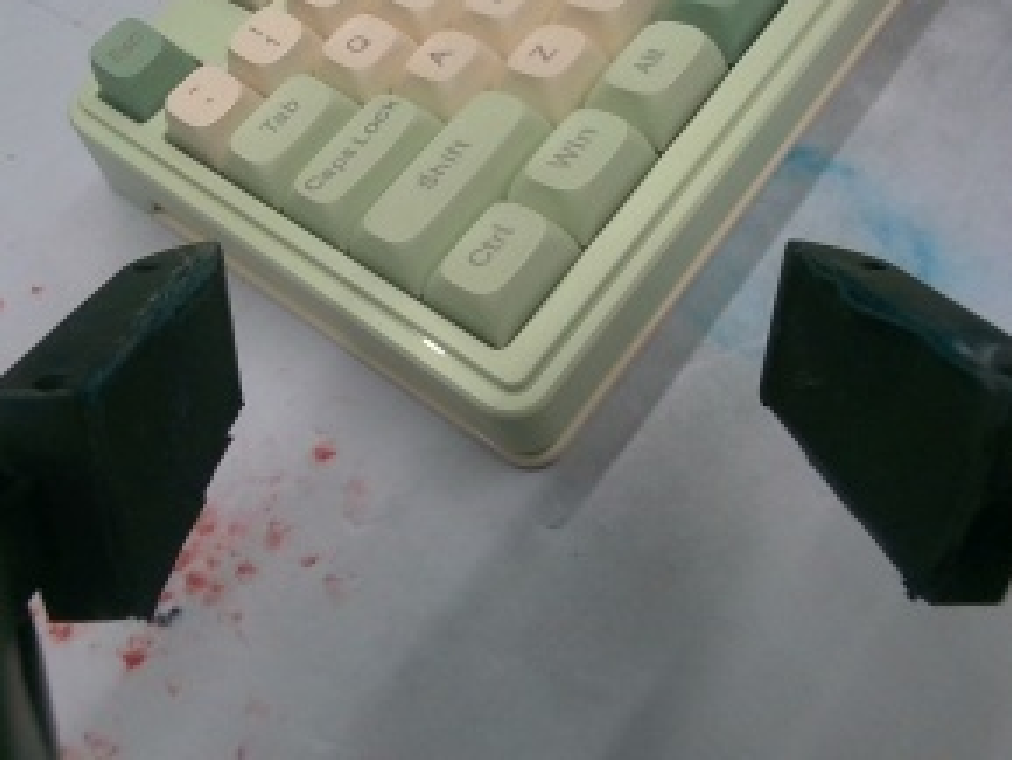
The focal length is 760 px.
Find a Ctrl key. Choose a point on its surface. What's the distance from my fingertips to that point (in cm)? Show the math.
Where the fingertips would meet: at (496, 307), depth ≈ 10.8 cm
Ctrl key: at (502, 271), depth ≈ 12.3 cm
Ahead = object depth - fingertip depth = 12.3 - 10.8 = 1.5 cm
Right of the fingertips ≈ 0.2 cm
Down from the fingertips ≈ -0.7 cm
Total distance = √(ahead² + right² + down²) = √(1.5² + 0.2² + (-0.7)²) = 1.7 cm
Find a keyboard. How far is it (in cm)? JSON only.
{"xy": [470, 113], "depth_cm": 14.1}
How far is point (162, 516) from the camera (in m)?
0.083
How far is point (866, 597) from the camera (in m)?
0.113
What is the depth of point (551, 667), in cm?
12.0
